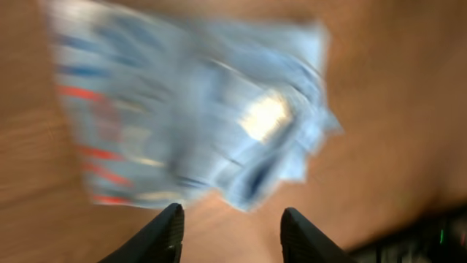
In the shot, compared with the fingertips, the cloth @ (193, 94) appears higher.
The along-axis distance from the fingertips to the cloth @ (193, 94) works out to 158 mm.
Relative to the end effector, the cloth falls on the left.
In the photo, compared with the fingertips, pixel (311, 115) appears higher.
